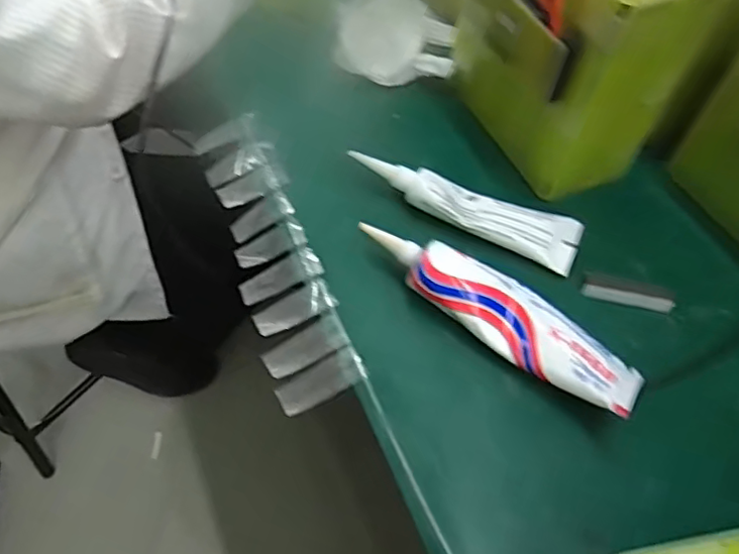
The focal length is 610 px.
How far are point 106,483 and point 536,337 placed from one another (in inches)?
38.70

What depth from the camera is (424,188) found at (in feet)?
1.297

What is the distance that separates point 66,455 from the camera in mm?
1066

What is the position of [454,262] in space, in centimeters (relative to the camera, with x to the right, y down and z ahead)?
(4.8, -0.8, 35.0)

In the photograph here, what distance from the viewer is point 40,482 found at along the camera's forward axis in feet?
3.451

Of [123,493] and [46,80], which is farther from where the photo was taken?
[123,493]

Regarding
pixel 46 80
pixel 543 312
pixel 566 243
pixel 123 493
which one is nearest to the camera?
pixel 543 312

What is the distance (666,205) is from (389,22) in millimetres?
239

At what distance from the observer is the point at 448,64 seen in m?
0.465

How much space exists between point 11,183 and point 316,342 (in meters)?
0.443

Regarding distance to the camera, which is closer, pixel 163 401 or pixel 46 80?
pixel 46 80

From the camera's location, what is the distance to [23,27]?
39.8 cm

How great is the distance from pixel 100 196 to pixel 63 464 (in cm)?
63.6

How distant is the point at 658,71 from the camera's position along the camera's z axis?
34.8 cm

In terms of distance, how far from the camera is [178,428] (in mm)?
1101

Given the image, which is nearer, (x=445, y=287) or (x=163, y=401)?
(x=445, y=287)

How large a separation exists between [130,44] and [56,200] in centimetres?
28.6

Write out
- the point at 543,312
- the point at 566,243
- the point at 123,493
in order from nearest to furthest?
the point at 543,312
the point at 566,243
the point at 123,493

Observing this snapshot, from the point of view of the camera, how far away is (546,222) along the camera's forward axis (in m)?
0.391

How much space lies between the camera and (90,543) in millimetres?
1040

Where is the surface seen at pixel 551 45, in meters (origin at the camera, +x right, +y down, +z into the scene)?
(0.100, -0.127, 0.339)

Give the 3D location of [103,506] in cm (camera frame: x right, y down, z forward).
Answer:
(-46.9, 40.4, 105.7)

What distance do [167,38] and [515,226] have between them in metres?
0.296
